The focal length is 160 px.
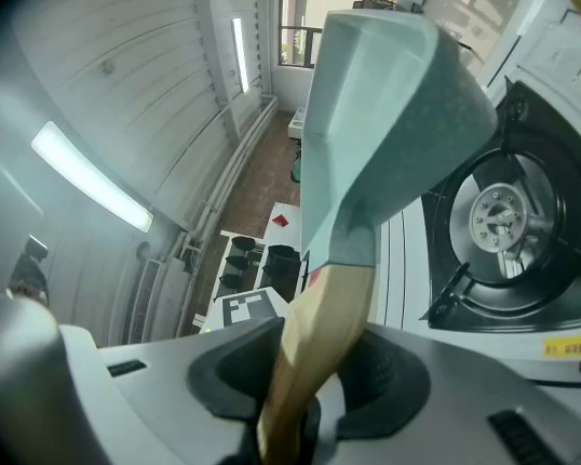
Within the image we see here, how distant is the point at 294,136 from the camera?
3279mm

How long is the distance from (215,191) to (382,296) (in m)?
2.52

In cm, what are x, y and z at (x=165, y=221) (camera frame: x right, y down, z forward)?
(-162.7, -15.8, 189.0)

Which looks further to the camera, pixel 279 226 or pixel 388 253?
pixel 279 226

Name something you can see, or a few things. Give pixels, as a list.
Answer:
- round burner (500,220)
- pan (384,106)

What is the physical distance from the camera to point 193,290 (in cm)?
220.1

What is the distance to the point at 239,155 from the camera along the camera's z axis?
9.206ft

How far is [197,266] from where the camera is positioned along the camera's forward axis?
2217mm

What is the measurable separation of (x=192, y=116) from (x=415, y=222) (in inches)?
108.01

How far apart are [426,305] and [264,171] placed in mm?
3172

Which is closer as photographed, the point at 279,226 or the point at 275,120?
the point at 279,226

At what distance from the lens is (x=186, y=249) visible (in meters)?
2.03

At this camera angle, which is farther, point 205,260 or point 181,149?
point 205,260

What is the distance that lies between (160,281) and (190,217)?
1098 mm

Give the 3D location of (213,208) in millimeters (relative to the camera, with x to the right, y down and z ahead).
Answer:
(-1176, -372, 2392)

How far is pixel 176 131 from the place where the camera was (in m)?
1.69

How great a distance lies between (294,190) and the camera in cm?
283.0

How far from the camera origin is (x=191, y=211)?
94.77 inches
